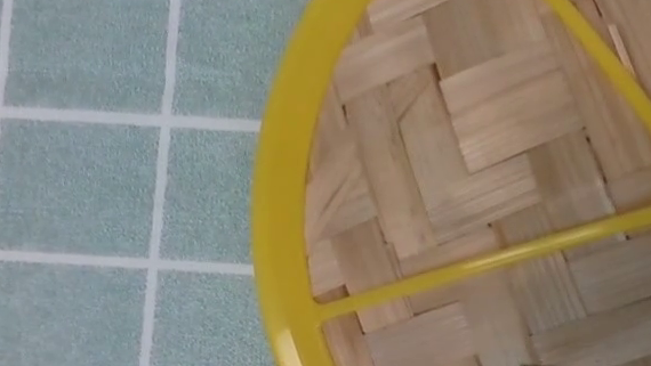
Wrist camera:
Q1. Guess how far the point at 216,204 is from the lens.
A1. 28.2 centimetres.

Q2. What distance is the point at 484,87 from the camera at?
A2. 25.3 centimetres.

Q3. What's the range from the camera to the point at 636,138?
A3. 24.2 centimetres.

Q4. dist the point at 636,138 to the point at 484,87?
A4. 3.9 centimetres.

